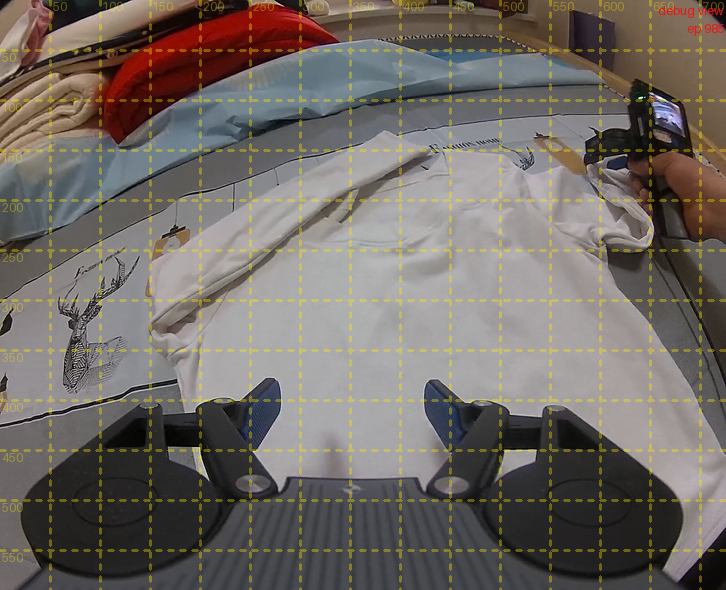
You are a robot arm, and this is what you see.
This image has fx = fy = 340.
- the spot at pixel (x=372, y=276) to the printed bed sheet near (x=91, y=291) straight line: 41.8 cm
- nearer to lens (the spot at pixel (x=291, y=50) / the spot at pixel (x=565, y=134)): The spot at pixel (x=565, y=134)
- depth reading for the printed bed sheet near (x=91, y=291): 39.7 cm
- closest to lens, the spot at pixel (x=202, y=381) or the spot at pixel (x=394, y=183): The spot at pixel (x=202, y=381)
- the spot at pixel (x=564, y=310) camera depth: 27.6 cm
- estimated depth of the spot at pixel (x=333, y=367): 27.5 cm
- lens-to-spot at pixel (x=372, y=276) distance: 33.4 cm
